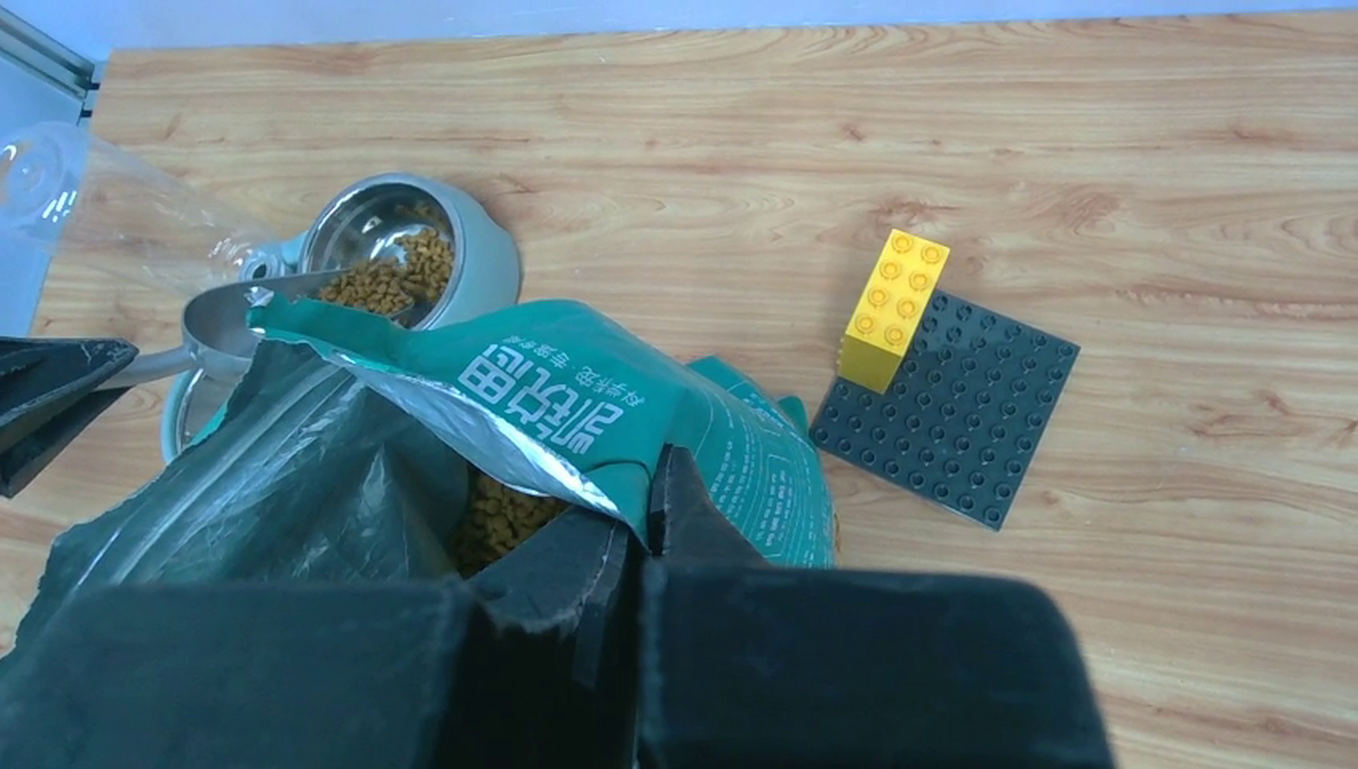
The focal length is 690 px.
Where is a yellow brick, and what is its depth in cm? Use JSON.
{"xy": [912, 260], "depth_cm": 36.1}
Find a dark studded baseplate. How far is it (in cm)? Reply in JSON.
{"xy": [940, 436], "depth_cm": 43.5}
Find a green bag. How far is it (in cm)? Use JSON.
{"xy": [620, 407], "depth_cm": 13.0}
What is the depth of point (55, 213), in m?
0.353
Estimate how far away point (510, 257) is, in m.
0.518
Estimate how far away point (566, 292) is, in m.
0.515
